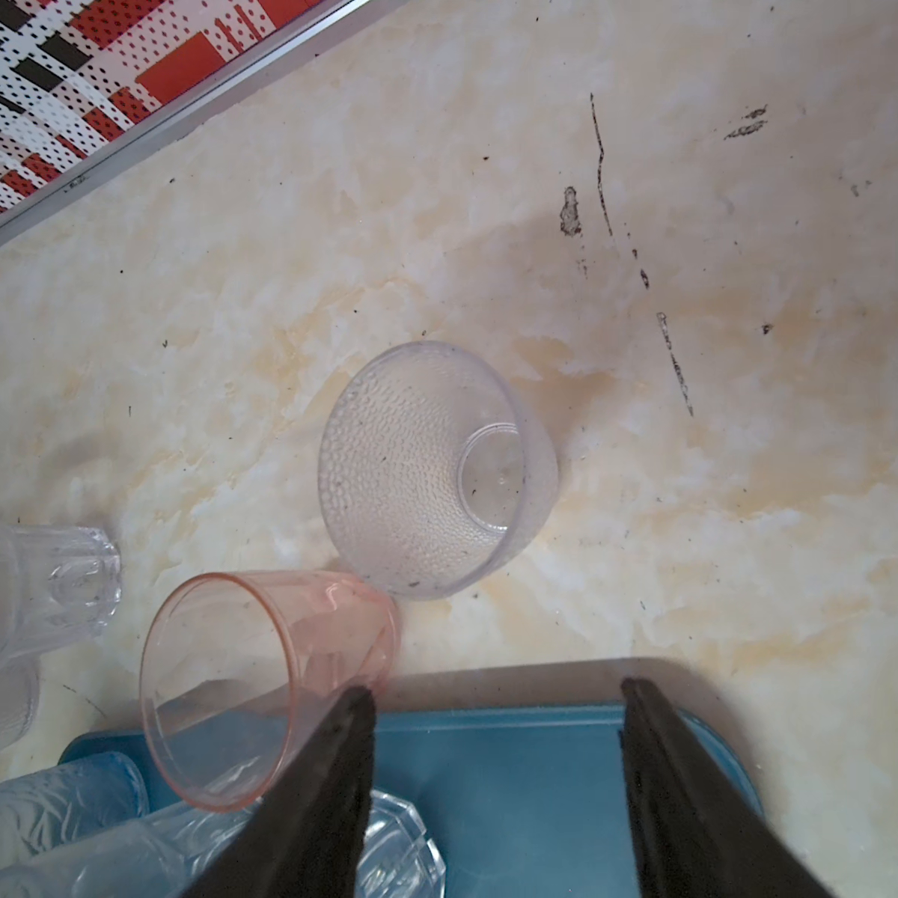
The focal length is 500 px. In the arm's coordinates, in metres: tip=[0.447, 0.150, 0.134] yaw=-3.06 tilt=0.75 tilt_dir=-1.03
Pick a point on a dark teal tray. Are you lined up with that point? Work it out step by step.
Dark teal tray: pixel (510, 777)
Spot straight below the gripper: (608, 633)
Error right in the image ≈ -0.042 m
Error up in the image ≈ -0.056 m
Image right, in the arm's axes = (cos(yaw), sin(yaw)) = (cos(-3.06), sin(-3.06)) = (-0.997, -0.082)
Image up, in the arm's axes = (-sin(yaw), cos(yaw)) = (0.082, -0.997)
Move = error right × image right + error up × image up = -0.042 × (-0.997, -0.082) + (-0.056) × (0.082, -0.997) = (0.037, 0.059) m
Goal = tip + move = (0.447, 0.150) + (0.037, 0.059) = (0.484, 0.209) m
Distance to move = √(0.037² + 0.059²) = 0.070 m
Lined up (within 0.02 m)? 0.070 ≥ 0.02, so no
